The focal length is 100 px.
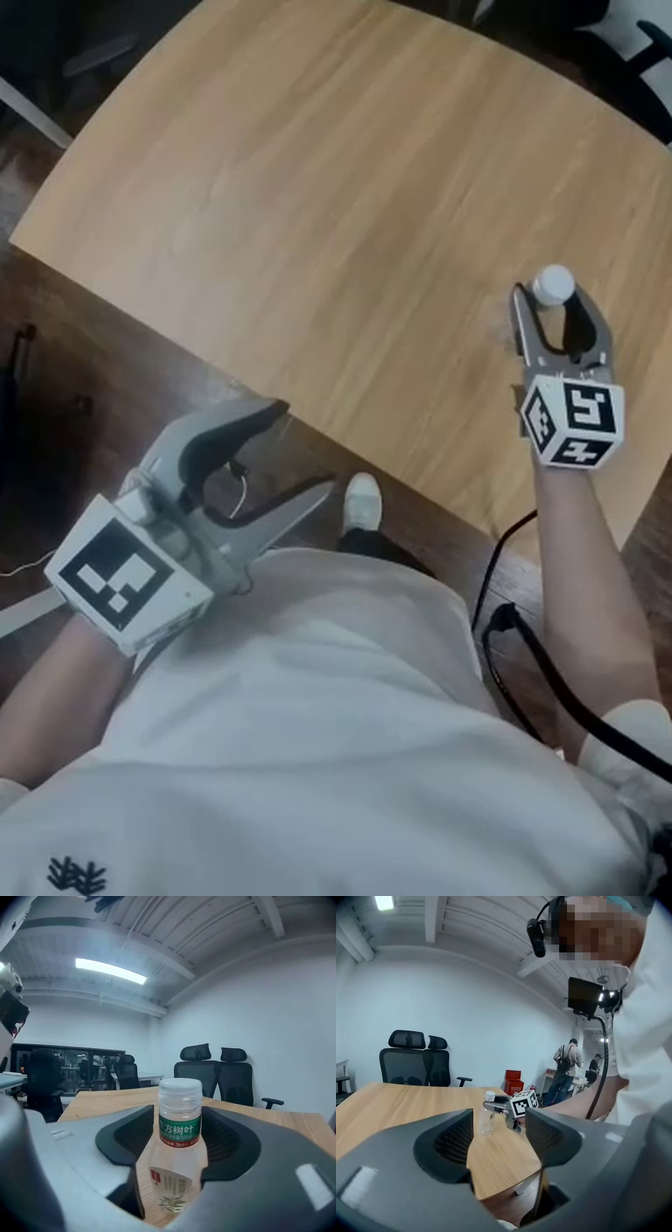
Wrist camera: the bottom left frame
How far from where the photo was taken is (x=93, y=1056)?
208.0cm

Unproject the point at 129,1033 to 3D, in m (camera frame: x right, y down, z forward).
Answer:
(-0.974, -0.745, 2.386)

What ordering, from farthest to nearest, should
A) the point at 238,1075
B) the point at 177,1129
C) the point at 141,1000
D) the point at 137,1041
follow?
the point at 137,1041
the point at 141,1000
the point at 238,1075
the point at 177,1129

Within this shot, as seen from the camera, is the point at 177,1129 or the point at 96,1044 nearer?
the point at 177,1129

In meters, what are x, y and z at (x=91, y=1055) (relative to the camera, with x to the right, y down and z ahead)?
(-1.777, -0.182, 2.028)

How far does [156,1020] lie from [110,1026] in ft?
3.71

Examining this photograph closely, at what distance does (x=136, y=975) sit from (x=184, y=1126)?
1.65 m

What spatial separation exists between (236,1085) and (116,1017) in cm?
273.5

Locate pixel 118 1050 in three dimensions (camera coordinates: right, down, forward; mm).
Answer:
(-1178, -318, 2277)

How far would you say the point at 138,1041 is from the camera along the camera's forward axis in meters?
2.52

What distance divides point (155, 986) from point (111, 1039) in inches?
59.87

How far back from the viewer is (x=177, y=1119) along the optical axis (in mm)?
83

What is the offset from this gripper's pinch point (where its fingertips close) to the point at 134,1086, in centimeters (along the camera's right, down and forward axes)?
(-50.3, 27.7, 134.3)

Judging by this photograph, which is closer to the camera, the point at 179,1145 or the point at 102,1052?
the point at 179,1145

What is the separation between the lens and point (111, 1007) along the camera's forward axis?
6.849ft

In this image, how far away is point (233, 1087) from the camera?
91.9 cm

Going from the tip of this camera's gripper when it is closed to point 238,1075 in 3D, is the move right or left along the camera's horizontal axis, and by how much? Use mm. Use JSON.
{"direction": "right", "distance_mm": 759}

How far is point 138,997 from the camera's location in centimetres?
186.4

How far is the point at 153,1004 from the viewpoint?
2032 mm

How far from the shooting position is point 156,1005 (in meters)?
2.08

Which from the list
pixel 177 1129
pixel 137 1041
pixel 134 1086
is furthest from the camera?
pixel 137 1041

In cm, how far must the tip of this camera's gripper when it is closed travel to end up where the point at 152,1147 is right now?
26.8

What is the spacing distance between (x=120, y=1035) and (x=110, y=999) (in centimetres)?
86.5

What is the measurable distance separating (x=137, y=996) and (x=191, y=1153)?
2.46m

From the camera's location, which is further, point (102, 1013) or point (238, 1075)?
point (102, 1013)

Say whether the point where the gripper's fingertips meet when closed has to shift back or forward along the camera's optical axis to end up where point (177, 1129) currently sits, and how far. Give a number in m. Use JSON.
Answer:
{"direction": "back", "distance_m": 0.024}

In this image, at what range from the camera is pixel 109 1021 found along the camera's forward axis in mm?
2107
